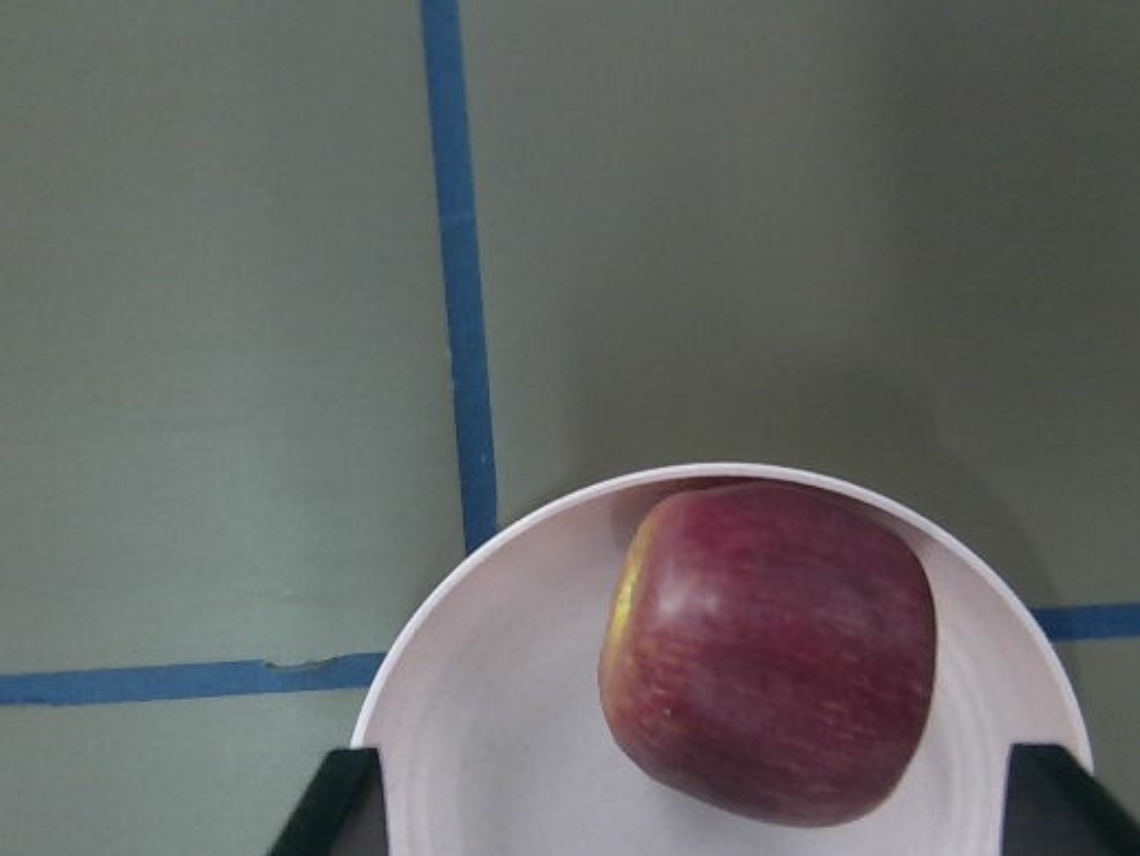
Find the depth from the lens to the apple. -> ~20.8 cm.
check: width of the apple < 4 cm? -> No.
